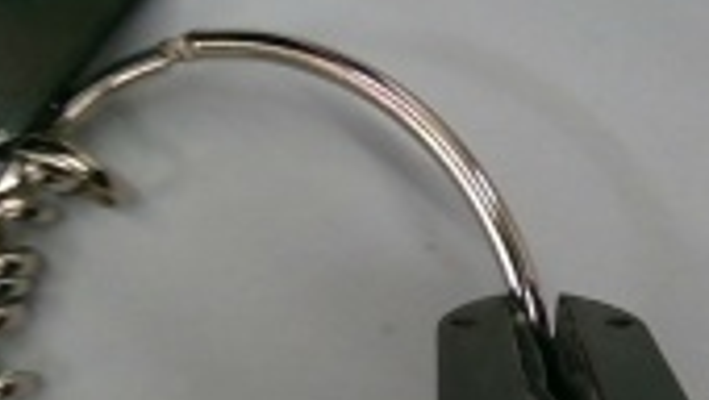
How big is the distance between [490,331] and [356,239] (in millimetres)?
39

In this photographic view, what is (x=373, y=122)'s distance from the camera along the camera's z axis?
0.130 m

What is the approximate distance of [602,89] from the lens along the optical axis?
0.123 m

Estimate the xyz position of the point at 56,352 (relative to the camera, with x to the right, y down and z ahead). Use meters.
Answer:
(-0.045, 0.023, 0.140)

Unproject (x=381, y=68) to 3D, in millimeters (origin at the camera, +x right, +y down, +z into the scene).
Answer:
(4, -18, 130)

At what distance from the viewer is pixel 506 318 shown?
98 millimetres

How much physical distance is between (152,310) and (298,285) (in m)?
0.023

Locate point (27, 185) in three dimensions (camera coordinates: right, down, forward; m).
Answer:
(-0.047, -0.002, 0.138)

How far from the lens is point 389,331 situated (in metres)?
0.129

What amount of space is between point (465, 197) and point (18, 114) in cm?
6.3

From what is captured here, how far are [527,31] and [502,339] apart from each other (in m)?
0.050

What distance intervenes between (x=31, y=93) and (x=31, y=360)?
0.130 ft

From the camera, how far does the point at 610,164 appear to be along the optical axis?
123mm

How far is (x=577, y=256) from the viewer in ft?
0.405

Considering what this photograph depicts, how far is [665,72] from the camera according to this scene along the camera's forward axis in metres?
0.121

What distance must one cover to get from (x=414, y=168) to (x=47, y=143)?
53 mm

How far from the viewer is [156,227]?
0.137m

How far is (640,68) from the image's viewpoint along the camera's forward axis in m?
0.122
